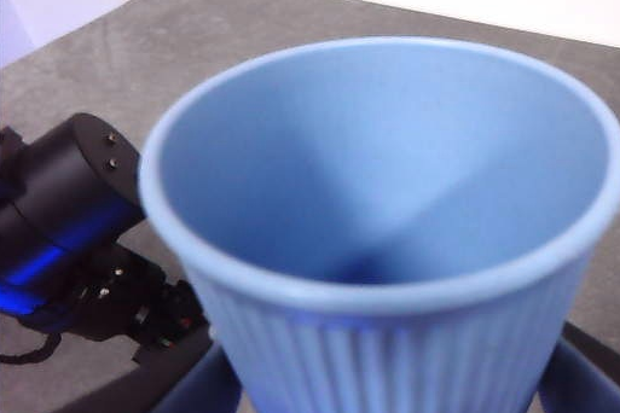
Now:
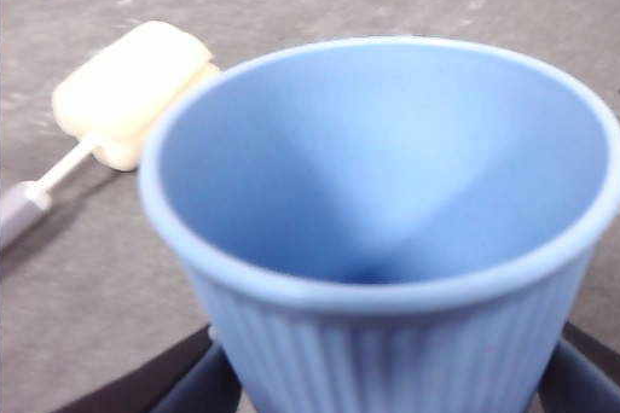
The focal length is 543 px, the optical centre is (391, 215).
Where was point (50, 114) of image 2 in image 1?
hidden
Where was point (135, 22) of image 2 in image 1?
hidden
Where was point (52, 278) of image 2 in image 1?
hidden
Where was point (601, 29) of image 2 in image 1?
hidden
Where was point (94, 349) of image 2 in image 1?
hidden
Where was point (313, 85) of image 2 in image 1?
moved
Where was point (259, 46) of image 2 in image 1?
hidden
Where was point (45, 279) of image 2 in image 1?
hidden
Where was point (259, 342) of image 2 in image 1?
on the gripper
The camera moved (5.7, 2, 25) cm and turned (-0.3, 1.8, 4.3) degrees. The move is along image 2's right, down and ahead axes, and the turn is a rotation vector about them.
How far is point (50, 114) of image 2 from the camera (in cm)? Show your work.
Same point in image 1: hidden, so can't triangulate
Depth ≈ 33.4 cm
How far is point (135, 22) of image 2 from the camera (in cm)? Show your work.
Same point in image 1: hidden, so can't triangulate
Depth ≈ 41.6 cm
